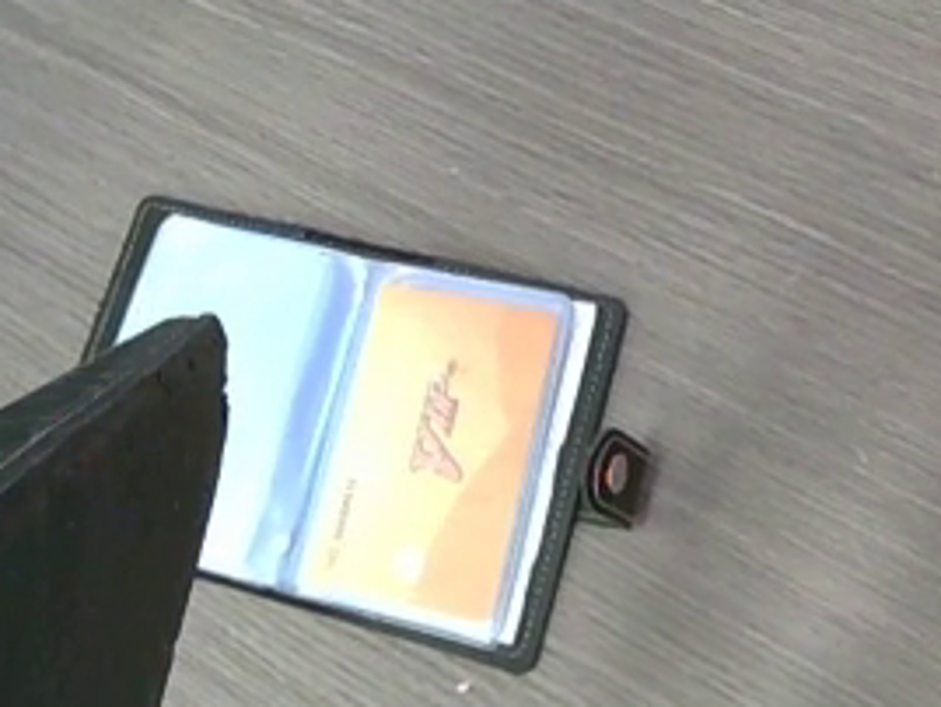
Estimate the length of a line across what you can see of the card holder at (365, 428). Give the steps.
True span: about 9.9 cm
Opposite edges: (323, 609), (403, 258)
Apparent span = sqrt((403 - 323)^2 + (609 - 258)^2) = 360 px
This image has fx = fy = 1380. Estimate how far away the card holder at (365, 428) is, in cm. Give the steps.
Distance = focal length * true span / apparent span = 1380 * 9.9 / 360 = 38.0 cm
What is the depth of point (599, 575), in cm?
36.6
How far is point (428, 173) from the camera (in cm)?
41.0
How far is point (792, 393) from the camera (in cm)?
37.1
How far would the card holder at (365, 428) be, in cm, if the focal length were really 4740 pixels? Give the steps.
Distance = focal length * true span / apparent span = 4740 * 9.9 / 360 = 130.3 cm
